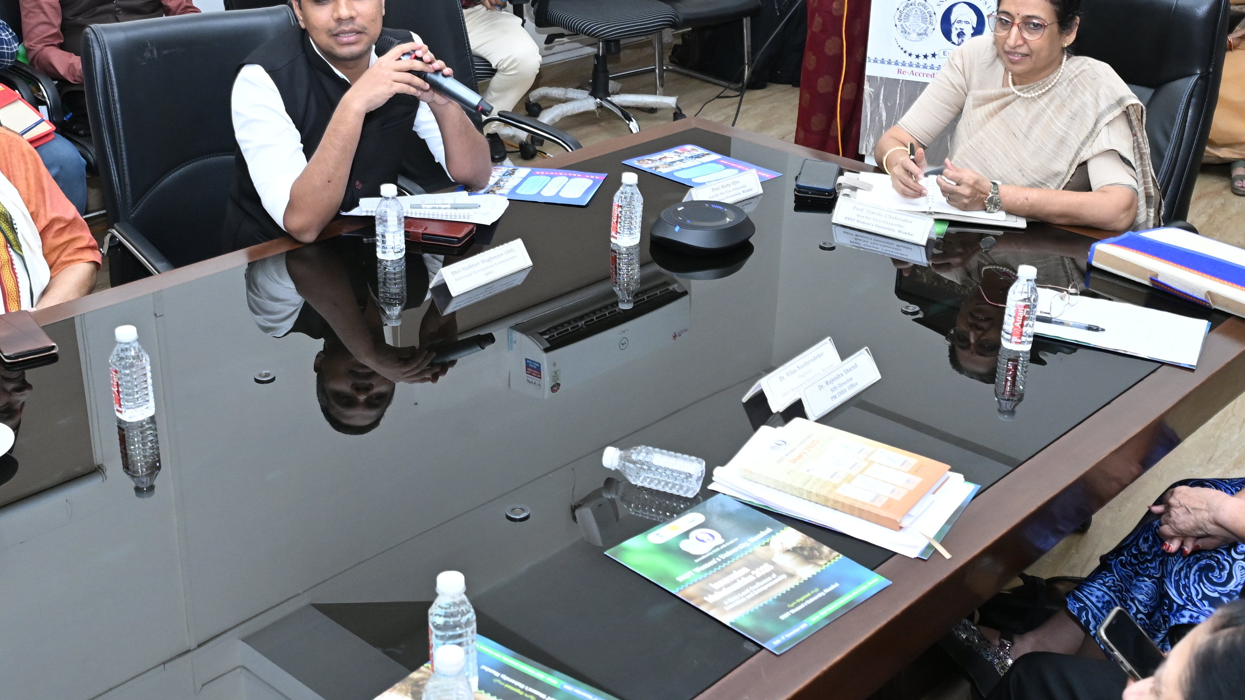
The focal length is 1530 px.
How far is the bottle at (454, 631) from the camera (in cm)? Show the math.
Edge pixels: (465, 578), (465, 670)
Physical size ≈ 10.1 cm
Apparent size = 670 − 578 = 92 px
Depth = focal length × physical size ÷ apparent size = 1530 × 10.1 ÷ 92 = 168.0 cm
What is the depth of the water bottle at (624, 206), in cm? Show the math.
Edge pixels: (629, 170), (624, 251)
Physical size ≈ 15.4 cm
Apparent size = √((629 − 624)² + (251 − 170)²) = 81 px
Depth = focal length × physical size ÷ apparent size = 1530 × 15.4 ÷ 81 = 290.9 cm
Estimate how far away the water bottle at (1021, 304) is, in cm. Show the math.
Edge pixels: (1027, 265), (1015, 352)
Physical size ≈ 14.3 cm
Apparent size = √((1027 − 1015)² + (352 − 265)²) = 88 px
Depth = focal length × physical size ÷ apparent size = 1530 × 14.3 ÷ 88 = 248.6 cm
